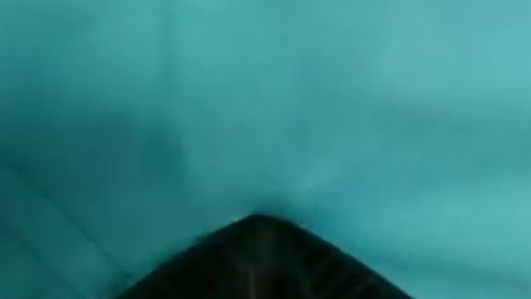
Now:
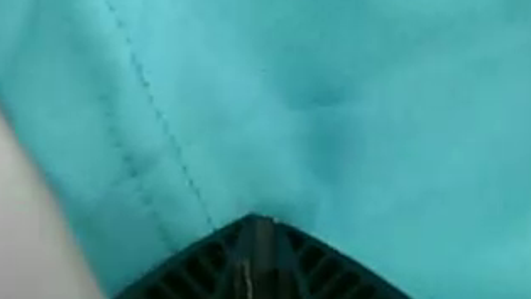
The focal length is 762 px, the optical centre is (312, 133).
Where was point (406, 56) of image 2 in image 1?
out of view
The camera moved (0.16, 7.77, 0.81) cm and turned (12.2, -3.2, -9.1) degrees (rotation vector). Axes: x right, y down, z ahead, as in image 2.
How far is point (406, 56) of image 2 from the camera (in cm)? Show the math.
Match in image 1: out of view, so can't triangulate
Estimated depth ≈ 11.4 cm
